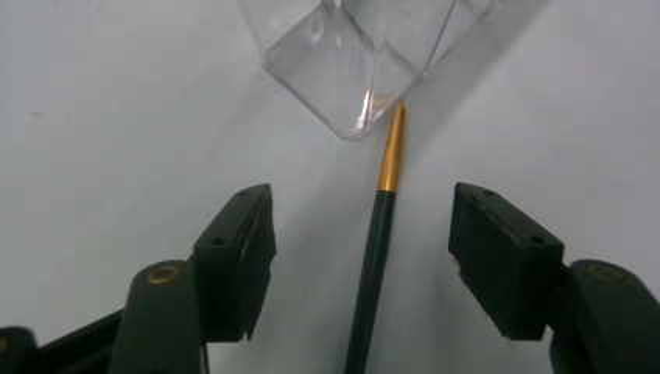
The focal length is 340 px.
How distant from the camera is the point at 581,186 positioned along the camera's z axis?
129mm

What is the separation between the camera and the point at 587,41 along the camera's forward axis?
0.145 meters

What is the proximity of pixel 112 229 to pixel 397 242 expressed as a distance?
4.31 inches

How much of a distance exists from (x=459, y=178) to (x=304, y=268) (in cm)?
6.9

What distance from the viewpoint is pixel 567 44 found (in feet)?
0.474

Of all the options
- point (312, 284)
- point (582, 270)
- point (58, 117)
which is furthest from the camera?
point (58, 117)

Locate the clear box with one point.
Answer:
[366, 64]

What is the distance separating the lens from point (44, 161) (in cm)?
13.8

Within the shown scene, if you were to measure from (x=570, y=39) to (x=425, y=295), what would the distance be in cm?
12.6

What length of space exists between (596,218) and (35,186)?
221 millimetres

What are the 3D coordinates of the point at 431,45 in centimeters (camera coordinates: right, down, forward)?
(4.3, -6.0, 14.4)

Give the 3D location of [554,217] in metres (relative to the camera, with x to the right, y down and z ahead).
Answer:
(0.085, 0.011, 0.127)

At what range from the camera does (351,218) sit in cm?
12.8

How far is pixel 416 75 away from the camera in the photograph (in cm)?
14.2

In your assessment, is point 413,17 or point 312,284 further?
point 413,17

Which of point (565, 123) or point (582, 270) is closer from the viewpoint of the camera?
point (582, 270)

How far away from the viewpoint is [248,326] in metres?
0.073

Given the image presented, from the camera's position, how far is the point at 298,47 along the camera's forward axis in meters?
0.146
